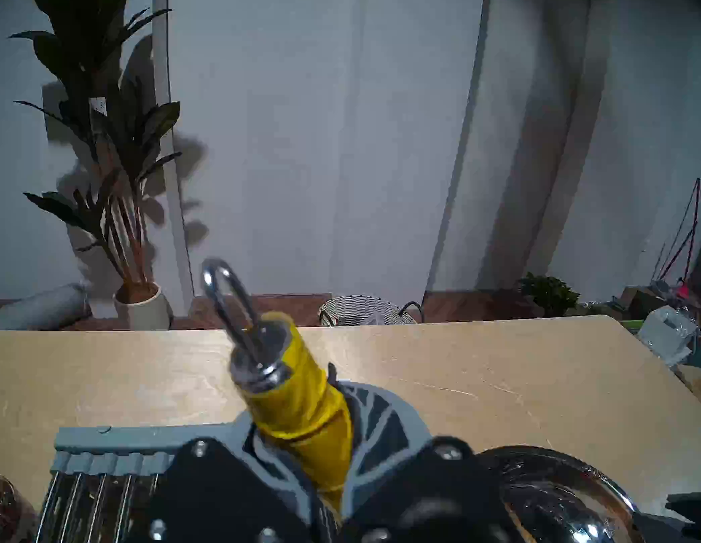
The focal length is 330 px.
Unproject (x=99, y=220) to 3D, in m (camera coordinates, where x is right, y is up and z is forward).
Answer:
(-0.955, 0.204, 1.125)

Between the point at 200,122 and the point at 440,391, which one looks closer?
the point at 440,391

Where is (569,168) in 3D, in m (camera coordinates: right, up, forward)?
(1.245, 0.594, 1.772)

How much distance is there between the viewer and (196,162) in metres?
1.480

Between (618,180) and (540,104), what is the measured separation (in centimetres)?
66.9

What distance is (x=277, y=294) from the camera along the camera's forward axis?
1.894 meters

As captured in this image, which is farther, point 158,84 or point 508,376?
point 158,84

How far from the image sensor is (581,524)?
21.8 cm

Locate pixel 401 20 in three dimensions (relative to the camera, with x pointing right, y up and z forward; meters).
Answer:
(0.209, 0.995, 1.218)

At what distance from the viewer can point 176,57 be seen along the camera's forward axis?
125.9 cm

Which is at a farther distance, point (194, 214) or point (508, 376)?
point (194, 214)

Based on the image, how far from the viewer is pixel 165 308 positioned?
1471 mm

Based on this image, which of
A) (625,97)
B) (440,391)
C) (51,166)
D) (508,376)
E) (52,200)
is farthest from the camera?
(625,97)

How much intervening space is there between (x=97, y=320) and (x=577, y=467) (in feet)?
6.313

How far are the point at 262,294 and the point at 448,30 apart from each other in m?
1.577

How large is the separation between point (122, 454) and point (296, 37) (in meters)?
1.614

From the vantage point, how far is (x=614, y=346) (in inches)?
18.31

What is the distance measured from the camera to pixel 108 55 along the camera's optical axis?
0.935 m

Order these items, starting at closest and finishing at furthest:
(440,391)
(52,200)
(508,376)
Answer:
(440,391) → (508,376) → (52,200)

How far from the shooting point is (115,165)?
3.817 feet

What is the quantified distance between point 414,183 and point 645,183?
62.37 inches

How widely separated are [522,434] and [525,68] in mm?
1890

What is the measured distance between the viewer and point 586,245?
193.6 centimetres
